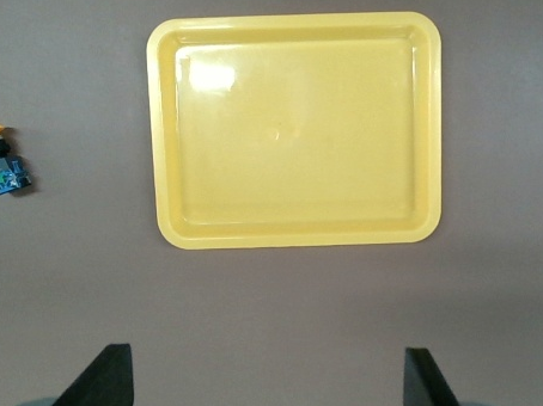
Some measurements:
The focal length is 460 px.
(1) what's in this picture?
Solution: a yellow tray on a plain grey surface, with a small blue, black and orange item cut off at the left edge and two dark gripper fingers at the bottom.
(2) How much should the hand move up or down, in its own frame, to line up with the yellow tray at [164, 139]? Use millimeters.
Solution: Looks like 74 mm up.
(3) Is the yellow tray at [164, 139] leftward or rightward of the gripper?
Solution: The yellow tray at [164, 139]? left.
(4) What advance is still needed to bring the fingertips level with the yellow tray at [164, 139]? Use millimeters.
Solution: About 385 mm.
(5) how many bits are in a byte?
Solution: eight
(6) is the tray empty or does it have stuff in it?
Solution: it's empty
